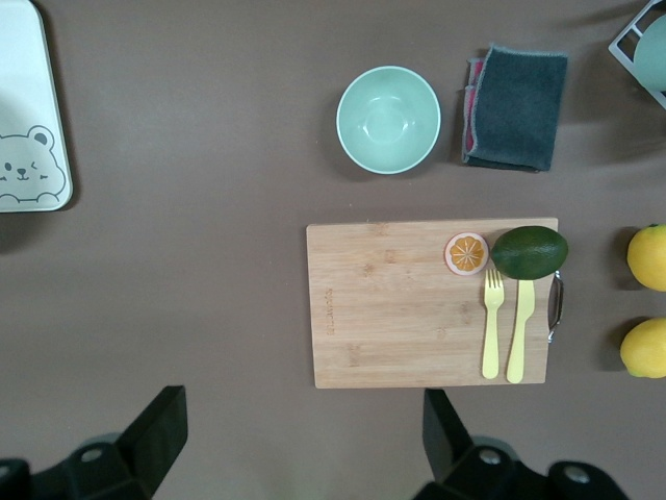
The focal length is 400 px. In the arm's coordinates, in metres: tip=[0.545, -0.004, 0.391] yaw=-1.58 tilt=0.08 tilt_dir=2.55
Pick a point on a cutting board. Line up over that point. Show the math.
Cutting board: pixel (399, 322)
Spot straight below the gripper: (337, 243)
Error right in the picture ≈ 0.085 m
Error up in the picture ≈ -0.112 m
Picture right, in the arm's axes = (cos(yaw), sin(yaw)) = (cos(-1.58), sin(-1.58)) = (-0.009, -1.000)
Picture up, in the arm's axes = (-sin(yaw), cos(yaw)) = (1.000, -0.009)
Move = error right × picture right + error up × picture up = 0.085 × (-0.009, -1.000) + (-0.112) × (1.000, -0.009) = (-0.113, -0.084) m
Target = tip + move = (0.545, -0.004) + (-0.113, -0.084) = (0.432, -0.088) m
Distance to move = √((-0.113)² + (-0.084)²) = 0.141 m
Lined up before moving (within 0.02 m)? 0.141 ≥ 0.02, so no
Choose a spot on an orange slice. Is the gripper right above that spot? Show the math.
Orange slice: pixel (465, 252)
Spot straight below the gripper: (337, 243)
Error right in the picture ≈ 0.170 m
Error up in the picture ≈ -0.012 m
Picture right, in the arm's axes = (cos(yaw), sin(yaw)) = (cos(-1.58), sin(-1.58)) = (-0.009, -1.000)
Picture up, in the arm's axes = (-sin(yaw), cos(yaw)) = (1.000, -0.009)
Move = error right × picture right + error up × picture up = 0.170 × (-0.009, -1.000) + (-0.012) × (1.000, -0.009) = (-0.014, -0.170) m
Target = tip + move = (0.545, -0.004) + (-0.014, -0.170) = (0.531, -0.174) m
Distance to move = √((-0.014)² + (-0.170)²) = 0.171 m
Lined up (within 0.02 m)? 0.171 ≥ 0.02, so no
